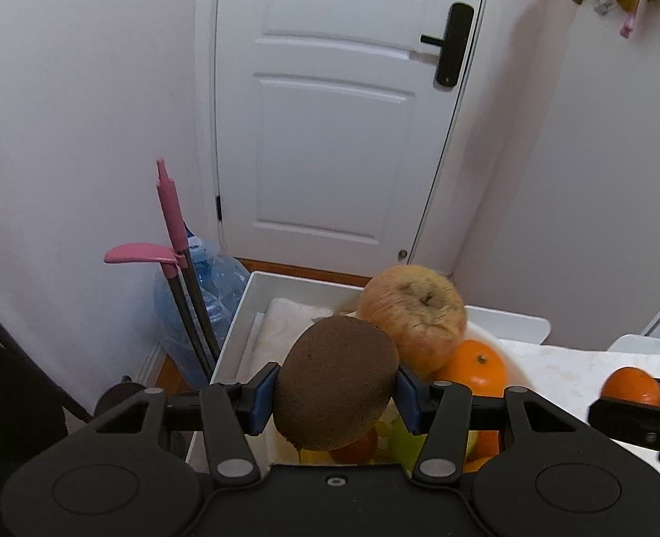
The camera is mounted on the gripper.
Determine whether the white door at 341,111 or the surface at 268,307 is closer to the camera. surface at 268,307
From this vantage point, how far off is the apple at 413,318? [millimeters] 185
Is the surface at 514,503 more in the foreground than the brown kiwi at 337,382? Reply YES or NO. YES.
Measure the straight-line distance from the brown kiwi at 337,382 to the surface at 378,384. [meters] 0.017
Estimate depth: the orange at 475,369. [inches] 8.1
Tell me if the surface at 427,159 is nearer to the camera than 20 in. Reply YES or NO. NO.
